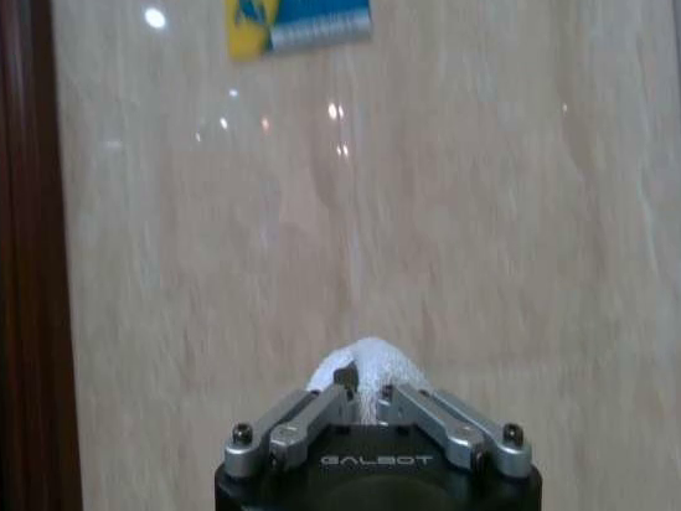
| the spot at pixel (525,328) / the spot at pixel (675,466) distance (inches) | 4.9 |
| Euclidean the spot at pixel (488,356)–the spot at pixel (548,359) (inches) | 1.7 |
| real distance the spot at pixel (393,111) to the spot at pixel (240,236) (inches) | 5.6 |
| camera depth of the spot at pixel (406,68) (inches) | 12.3 |
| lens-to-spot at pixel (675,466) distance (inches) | 11.2 |
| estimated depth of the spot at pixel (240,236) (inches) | 12.8 |
